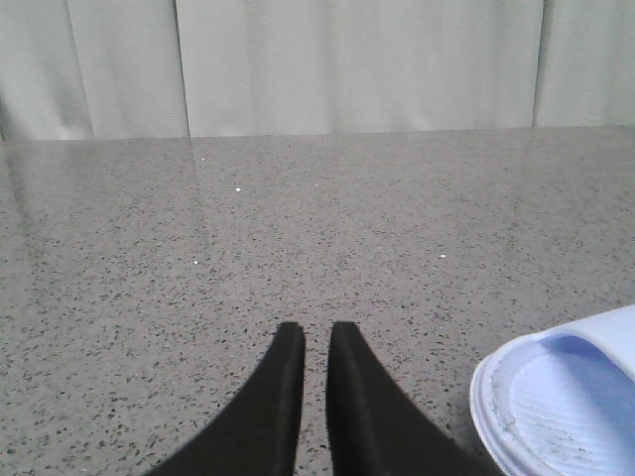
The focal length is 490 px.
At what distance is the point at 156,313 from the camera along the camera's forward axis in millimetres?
272

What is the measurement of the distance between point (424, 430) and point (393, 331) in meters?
0.184

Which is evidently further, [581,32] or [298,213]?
[581,32]

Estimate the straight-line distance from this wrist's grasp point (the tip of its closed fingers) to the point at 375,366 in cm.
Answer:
2.7

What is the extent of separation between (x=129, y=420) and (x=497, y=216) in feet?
0.952

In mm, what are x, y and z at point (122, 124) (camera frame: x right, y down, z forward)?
(-239, -115, 602)

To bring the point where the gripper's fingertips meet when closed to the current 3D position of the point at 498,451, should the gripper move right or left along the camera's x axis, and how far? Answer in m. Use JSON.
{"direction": "right", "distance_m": 0.057}

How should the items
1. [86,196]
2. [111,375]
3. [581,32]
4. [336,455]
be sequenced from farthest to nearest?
[581,32]
[86,196]
[111,375]
[336,455]

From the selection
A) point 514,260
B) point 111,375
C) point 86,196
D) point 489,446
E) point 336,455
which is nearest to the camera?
point 336,455

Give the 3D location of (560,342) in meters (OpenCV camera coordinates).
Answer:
(0.101, 0.052, 0.205)

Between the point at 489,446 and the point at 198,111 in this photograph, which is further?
the point at 198,111

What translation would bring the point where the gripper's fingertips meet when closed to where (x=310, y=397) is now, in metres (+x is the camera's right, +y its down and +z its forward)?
(-0.003, 0.045, 0.097)

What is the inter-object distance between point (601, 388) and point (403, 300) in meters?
0.111

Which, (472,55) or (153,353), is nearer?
(153,353)

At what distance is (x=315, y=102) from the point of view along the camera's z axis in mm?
603

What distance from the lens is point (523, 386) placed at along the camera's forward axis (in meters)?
0.187

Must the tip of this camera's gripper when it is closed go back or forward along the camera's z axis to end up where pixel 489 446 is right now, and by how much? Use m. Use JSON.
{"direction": "forward", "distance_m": 0.042}

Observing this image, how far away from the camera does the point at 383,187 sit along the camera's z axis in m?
0.439

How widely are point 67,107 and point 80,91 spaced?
0.094 feet

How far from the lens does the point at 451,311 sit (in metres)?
0.268

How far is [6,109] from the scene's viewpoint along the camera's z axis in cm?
60.3

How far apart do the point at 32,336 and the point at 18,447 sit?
76mm

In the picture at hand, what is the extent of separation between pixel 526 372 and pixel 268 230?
21.3 cm

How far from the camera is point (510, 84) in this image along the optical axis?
0.601 m

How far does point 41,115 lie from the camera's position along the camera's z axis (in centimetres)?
60.4

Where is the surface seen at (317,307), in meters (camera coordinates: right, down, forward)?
(-0.001, 0.050, 0.273)

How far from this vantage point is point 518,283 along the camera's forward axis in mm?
293
